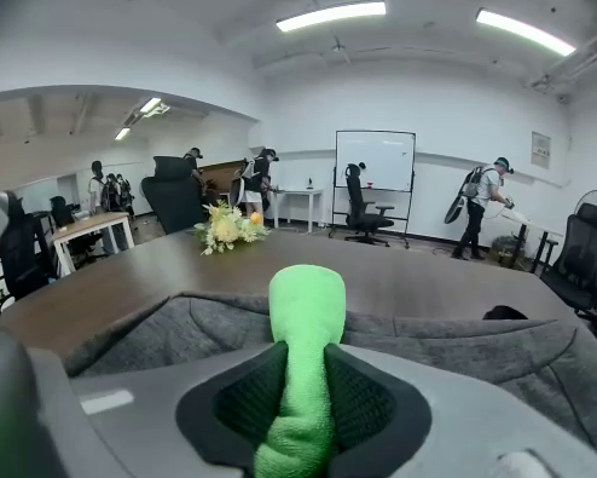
how far away is the spot at column 250, row 271 from the camera in this shot
Measure in cm. 35.0
What's the range from the camera to the spot at column 423, row 127 (cm)? 224.0
depth from camera for the spot at column 464, row 343
Measure in cm. 9.0
which is deeper the spot at column 242, row 142 or the spot at column 302, row 287 spot at column 242, row 142
